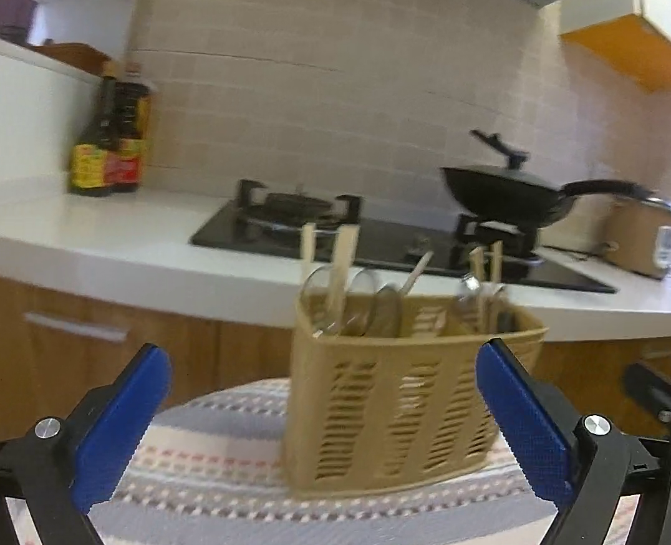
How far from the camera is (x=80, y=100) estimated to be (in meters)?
0.60

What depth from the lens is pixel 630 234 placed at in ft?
2.98

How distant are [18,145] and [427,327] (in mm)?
649

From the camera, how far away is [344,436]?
0.24m

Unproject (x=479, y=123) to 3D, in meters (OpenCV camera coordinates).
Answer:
(0.407, -0.409, 0.959)

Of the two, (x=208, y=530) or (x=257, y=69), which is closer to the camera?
(x=208, y=530)

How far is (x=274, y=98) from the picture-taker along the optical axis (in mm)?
864

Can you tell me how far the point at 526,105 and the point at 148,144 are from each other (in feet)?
3.51

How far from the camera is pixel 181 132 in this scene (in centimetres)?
85.1

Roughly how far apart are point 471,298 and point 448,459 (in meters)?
0.14

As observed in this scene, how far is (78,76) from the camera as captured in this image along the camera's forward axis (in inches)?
22.14

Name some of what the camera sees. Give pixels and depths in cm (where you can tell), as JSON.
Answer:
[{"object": "black glass hob", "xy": [387, 245]}, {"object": "dark wok", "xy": [512, 198], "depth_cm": 64.6}, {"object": "bench", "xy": [262, 544], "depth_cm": 20.7}, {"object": "utensil basket", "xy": [400, 401], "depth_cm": 23.8}]

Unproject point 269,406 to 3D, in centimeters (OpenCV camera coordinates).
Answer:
(-6.4, 13.1, 35.5)

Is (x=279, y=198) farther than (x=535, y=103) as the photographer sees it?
No

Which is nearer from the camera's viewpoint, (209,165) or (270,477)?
(270,477)

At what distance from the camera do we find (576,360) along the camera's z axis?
0.51m

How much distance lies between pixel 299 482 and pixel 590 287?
582 millimetres

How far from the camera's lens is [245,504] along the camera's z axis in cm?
23.9
